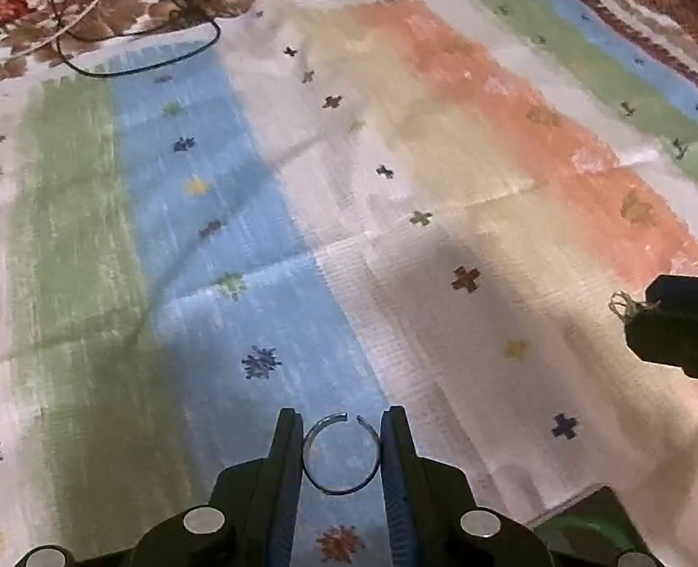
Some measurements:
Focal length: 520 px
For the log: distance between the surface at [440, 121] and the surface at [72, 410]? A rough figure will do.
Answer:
Approx. 38cm.
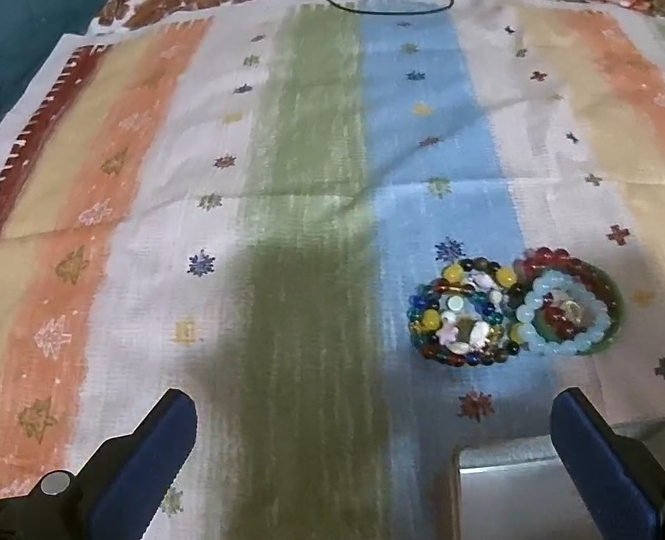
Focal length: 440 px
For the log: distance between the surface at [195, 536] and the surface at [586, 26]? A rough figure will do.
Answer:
Approx. 75cm.
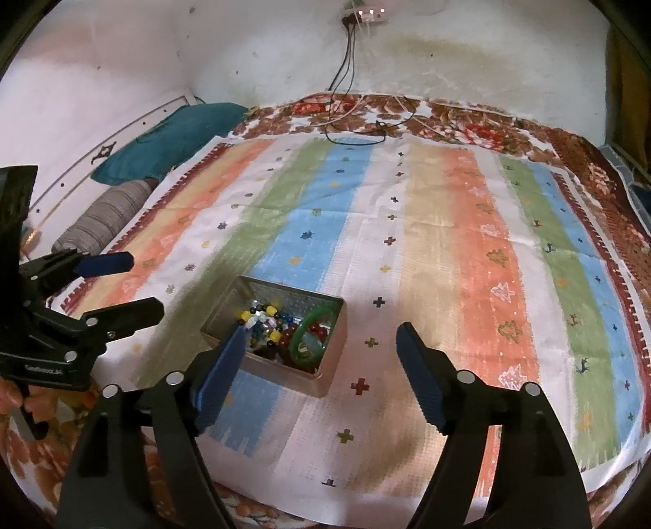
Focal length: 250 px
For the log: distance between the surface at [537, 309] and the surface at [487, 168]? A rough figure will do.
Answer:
Approx. 44cm.
